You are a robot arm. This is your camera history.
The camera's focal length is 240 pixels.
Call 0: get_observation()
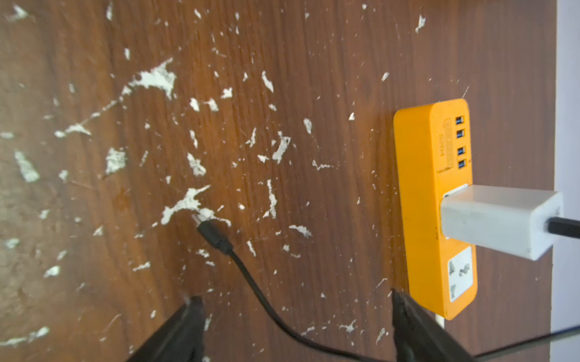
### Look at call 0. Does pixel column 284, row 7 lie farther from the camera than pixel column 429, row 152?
no

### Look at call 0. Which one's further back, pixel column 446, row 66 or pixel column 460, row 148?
pixel column 446, row 66

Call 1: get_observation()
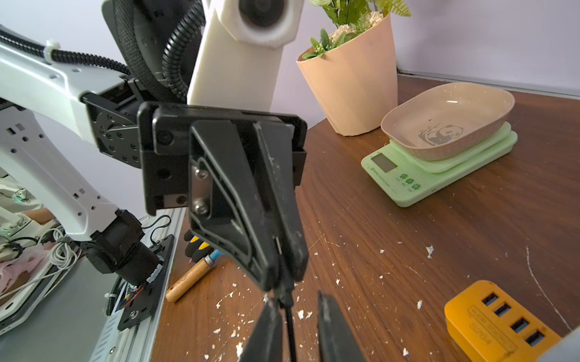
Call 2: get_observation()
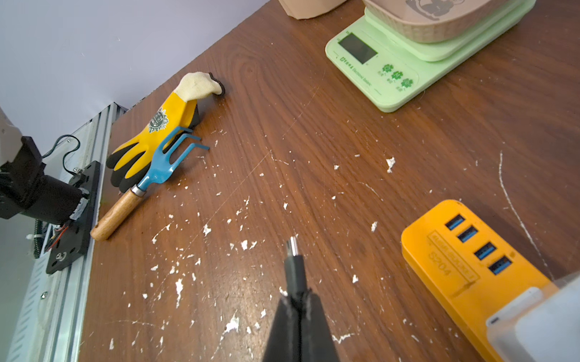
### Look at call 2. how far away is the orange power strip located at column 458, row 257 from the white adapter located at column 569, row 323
63 millimeters

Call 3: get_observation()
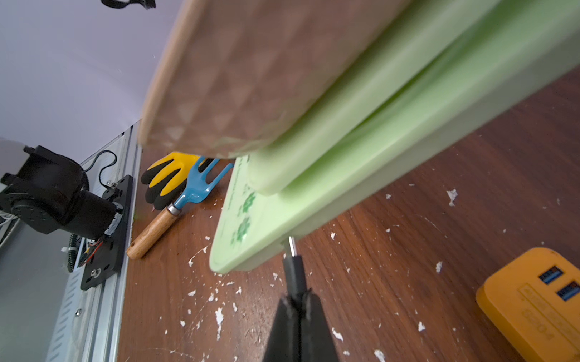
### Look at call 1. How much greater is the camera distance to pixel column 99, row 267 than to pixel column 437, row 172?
142 millimeters

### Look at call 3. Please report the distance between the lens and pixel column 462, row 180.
215 millimeters

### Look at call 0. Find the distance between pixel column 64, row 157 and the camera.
103 millimeters

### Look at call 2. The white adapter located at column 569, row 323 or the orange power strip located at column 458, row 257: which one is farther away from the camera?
the orange power strip

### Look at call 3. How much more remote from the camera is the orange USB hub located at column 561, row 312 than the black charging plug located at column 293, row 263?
36 millimeters

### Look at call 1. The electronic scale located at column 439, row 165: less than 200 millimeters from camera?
no

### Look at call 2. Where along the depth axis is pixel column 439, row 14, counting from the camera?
243 millimeters

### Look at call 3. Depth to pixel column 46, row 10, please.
471 millimeters

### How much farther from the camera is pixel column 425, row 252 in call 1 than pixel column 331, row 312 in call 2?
85 millimeters

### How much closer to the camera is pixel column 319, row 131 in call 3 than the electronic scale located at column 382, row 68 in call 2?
198 millimeters

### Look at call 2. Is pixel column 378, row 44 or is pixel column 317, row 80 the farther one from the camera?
pixel column 317, row 80

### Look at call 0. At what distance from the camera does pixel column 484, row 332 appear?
277 millimeters

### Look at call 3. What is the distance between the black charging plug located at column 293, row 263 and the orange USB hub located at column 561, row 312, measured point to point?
155 millimeters

